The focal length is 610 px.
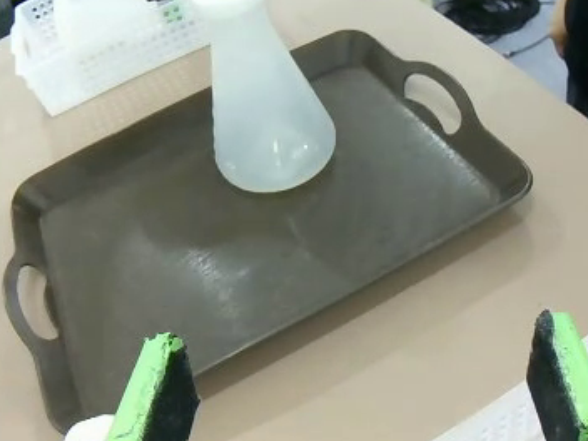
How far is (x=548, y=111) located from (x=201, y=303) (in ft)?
1.112

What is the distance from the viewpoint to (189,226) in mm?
497

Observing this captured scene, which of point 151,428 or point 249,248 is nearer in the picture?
point 151,428

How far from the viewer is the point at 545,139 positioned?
47.8 centimetres

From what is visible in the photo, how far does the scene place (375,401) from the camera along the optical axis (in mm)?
368

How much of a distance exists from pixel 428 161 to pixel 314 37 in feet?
0.786

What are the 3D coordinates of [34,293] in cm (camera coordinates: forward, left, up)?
(48.3, 22.2, -6.2)

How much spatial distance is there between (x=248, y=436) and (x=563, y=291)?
0.764ft

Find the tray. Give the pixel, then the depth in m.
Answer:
(181, 253), 0.481 m

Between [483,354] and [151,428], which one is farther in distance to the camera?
[483,354]

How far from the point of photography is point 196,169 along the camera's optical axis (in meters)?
0.541

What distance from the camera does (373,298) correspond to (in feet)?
1.371

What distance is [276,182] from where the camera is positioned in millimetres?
482

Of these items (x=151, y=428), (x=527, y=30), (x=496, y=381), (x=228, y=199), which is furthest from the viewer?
(x=527, y=30)

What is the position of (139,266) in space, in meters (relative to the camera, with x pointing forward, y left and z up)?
(0.481, 0.126, -0.037)

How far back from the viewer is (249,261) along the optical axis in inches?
18.10

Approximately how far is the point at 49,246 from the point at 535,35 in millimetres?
1897

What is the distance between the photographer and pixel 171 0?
0.652 meters
